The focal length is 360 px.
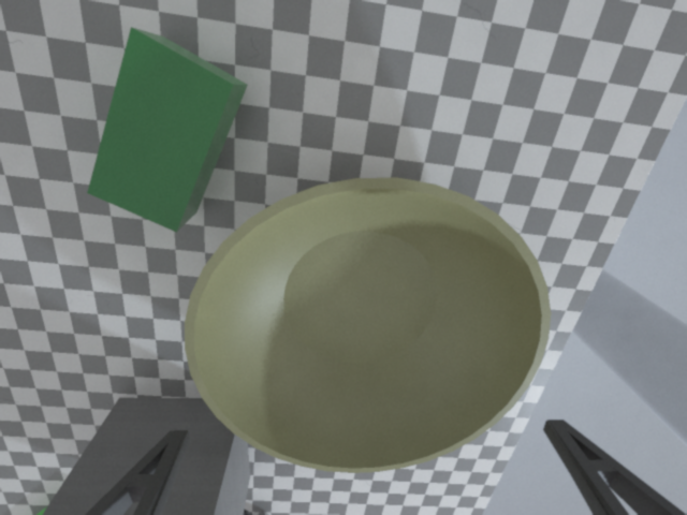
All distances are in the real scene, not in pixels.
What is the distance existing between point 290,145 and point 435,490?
21.5cm

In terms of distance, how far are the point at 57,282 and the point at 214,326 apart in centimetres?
7.5

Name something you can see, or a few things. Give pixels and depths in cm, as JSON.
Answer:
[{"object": "cube", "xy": [135, 432], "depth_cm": 15.9}, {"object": "bowl", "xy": [367, 325], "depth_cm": 15.9}, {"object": "block", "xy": [163, 130], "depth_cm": 10.5}]

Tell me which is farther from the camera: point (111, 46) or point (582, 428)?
point (582, 428)

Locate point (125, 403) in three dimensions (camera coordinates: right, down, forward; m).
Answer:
(-0.104, 0.070, 0.172)

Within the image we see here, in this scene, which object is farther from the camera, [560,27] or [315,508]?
[315,508]

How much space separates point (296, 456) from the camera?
5.68 inches

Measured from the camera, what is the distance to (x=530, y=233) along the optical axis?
0.484 ft

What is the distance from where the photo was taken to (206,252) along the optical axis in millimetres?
145

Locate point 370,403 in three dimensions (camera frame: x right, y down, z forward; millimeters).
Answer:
(12, 66, 163)

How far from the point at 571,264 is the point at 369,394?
4.11 inches

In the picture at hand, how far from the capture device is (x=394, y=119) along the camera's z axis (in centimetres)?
12.6

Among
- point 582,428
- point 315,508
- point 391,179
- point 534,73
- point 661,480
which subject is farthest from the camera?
point 661,480

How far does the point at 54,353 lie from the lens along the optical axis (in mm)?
162

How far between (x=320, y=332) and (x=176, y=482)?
0.08m

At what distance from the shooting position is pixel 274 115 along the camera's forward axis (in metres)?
0.12

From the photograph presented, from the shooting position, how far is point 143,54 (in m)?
0.10

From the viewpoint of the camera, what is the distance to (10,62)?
0.374ft
